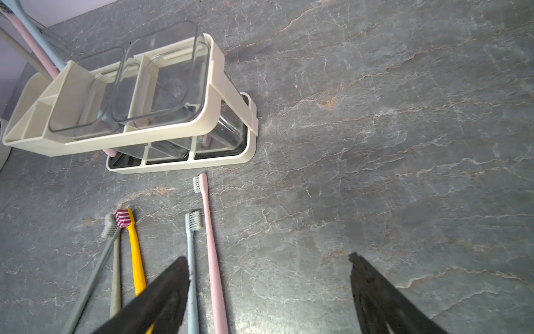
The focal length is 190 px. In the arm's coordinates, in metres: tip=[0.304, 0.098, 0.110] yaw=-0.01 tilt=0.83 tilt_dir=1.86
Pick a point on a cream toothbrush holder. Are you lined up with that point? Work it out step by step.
Cream toothbrush holder: at (161, 135)
Going straight down, the gripper lands at: (299, 249)
Gap right in the image ≈ -0.097 m
Gap up in the image ≈ 0.086 m
Image right, in the arm's axes = (cos(yaw), sin(yaw)) = (cos(-0.01), sin(-0.01)) = (1.000, -0.010)
Image up, in the arm's axes = (-sin(yaw), cos(yaw)) = (0.010, 1.000)
Move = gap right · image right + gap up · image up = -0.097 · (1.000, -0.010) + 0.086 · (0.010, 1.000) = (-0.096, 0.087) m
Goal = tip + move = (0.304, 0.098) + (-0.096, 0.087) = (0.208, 0.185) m
Distance to move = √((-0.096)² + 0.087²) = 0.130 m
Lined up (within 0.02 m)? 0.130 ≥ 0.02, so no
